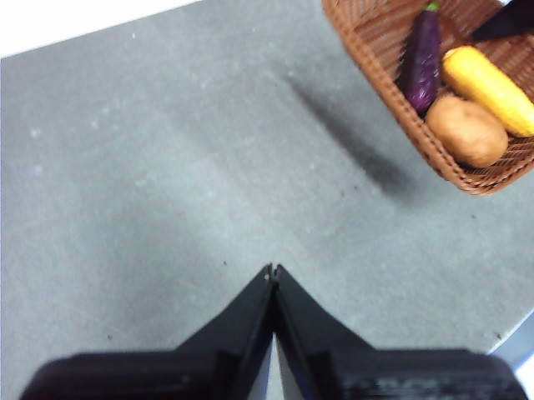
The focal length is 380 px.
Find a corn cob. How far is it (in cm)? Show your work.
Position in the image: (488, 87)
Endpoints: (480, 104), (507, 75)
Span in the image = √((507 − 480)² + (104 − 75)²) = 40 px
Actual span ≈ 3.8 cm
Depth = focal length × actual span / span in the image = 380 × 3.8 / 40 = 36.1 cm
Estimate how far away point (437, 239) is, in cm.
50.6
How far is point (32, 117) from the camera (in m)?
0.575
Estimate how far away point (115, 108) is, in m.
0.597
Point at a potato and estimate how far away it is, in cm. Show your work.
Position in the image: (467, 128)
Endpoints: (433, 104), (499, 158)
Span in the image = √((499 − 433)² + (158 − 104)²) = 85 px
Actual span ≈ 8.1 cm
Depth = focal length × actual span / span in the image = 380 × 8.1 / 85 = 36.2 cm
